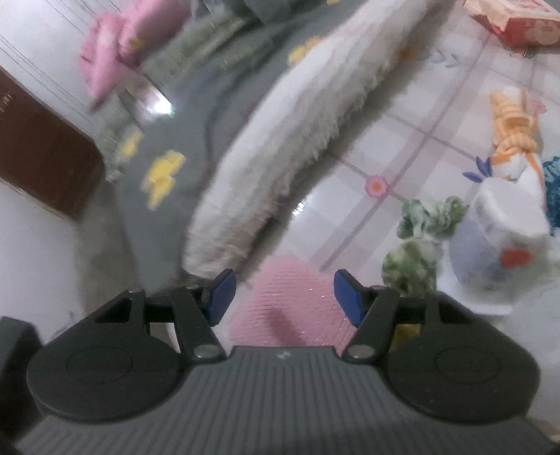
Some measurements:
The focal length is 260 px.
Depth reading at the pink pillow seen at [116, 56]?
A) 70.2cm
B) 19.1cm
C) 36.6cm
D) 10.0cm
A)
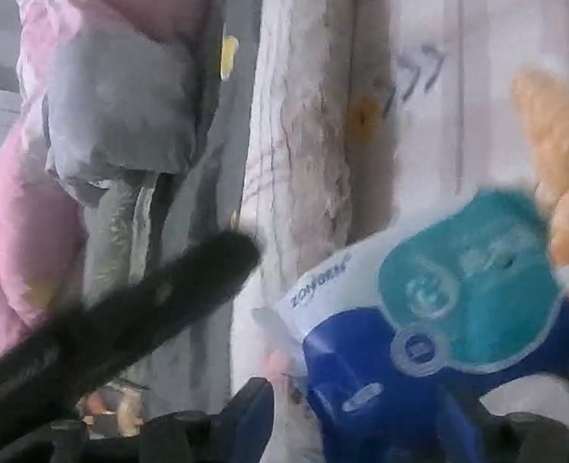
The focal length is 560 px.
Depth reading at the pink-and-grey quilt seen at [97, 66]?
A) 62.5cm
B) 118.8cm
A)
